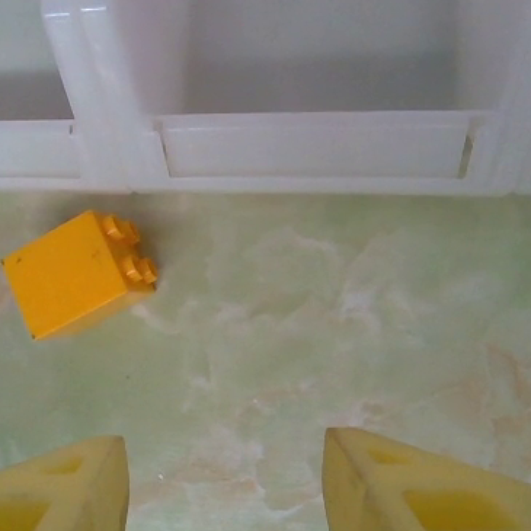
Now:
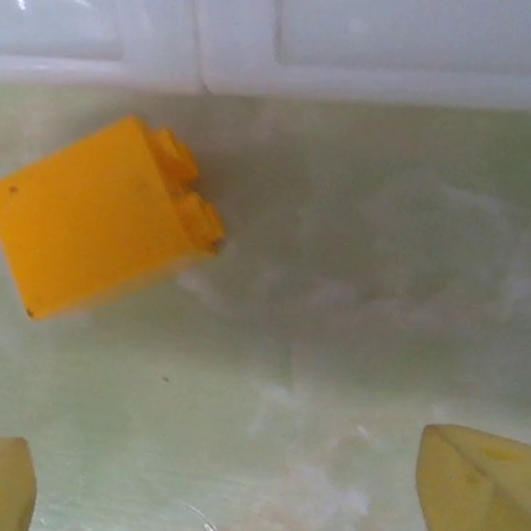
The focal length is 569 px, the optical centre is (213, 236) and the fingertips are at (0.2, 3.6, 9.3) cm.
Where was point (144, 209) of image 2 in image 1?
[100, 268]
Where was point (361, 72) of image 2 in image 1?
[221, 179]
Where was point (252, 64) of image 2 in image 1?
[157, 179]
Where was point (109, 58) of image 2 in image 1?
[73, 177]
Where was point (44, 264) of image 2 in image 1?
[41, 305]
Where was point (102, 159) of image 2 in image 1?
[72, 239]
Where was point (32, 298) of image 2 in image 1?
[35, 328]
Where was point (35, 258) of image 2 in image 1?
[35, 302]
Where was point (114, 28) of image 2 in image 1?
[73, 161]
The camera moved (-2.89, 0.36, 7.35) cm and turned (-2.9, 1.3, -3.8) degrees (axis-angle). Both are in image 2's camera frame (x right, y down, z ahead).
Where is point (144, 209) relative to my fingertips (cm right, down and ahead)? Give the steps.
Match in image 1: (100, 268)
Lens distortion: small
Corrected for the turn = (100, 268) rotated by (2.9, -1.3, 3.8) degrees = (86, 231)
Parallax in x = 86 - 144 = -58 px
Pixels from centre = 86 - 213 = -127 px
Depth = (focal length * move right - pixels from centre * move ahead) / parallax = (569 * (-2.89) - (-127) * 7.35) / (-58) = (-1644.41 - (-933.45)) / (-58) = -710.96 / (-58) = 12.3 cm
Right of the camera = (x - centre x) * depth / focal length = (144 - 213) * 12.3 / 569 = -1.5 cm
Down from the camera = (y - centre y) * depth / focal length = (209 - 236) * 12.3 / 569 = -0.6 cm
From the fingertips = (right, down, depth) - fingertips = (-1.5, -0.6, 12.3) - (0.2, 3.6, 9.3) = (-1.7, -4.2, 3.0) cm
Between the fingers? no
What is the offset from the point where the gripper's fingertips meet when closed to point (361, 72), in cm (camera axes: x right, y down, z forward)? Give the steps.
Match in image 1: (221, 179)
Lens distortion: small
Corrected for the turn = (221, 179) rotated by (2.9, -1.3, 3.8) degrees = (213, 150)
Parallax in x = 213 - 361 = -148 px
Pixels from centre = 213 - 213 = 0 px
Depth = (focal length * move right - pixels from centre * move ahead) / parallax = (569 * (-2.89) - 0 * 7.35) / (-148) = (-1644.41 - 0) / (-148) = -1644.41 / (-148) = 11.1 cm
Right of the camera = (x - centre x) * depth / focal length = (361 - 213) * 11.1 / 569 = 2.9 cm
Down from the camera = (y - centre y) * depth / focal length = (72 - 236) * 11.1 / 569 = -3.2 cm
From the fingertips = (right, down, depth) - fingertips = (2.9, -3.2, 11.1) - (0.2, 3.6, 9.3) = (2.7, -6.8, 1.8) cm
Between the fingers? no
